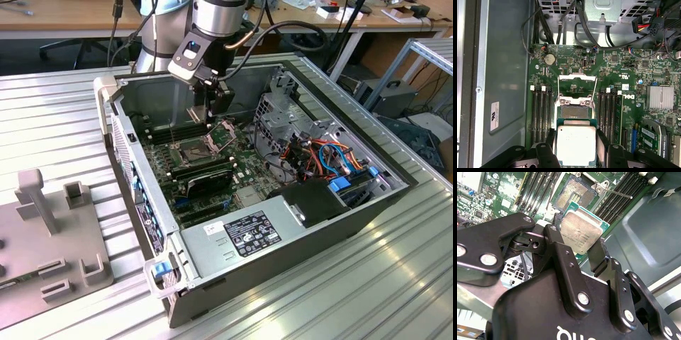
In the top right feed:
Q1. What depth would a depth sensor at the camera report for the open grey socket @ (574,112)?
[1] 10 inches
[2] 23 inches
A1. 1

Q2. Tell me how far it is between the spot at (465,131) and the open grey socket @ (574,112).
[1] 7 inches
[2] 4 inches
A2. 1

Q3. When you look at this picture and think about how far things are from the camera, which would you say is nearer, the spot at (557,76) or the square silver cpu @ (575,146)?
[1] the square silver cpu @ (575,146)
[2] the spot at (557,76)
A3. 1

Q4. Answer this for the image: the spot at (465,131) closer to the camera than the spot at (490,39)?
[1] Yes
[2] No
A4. 1

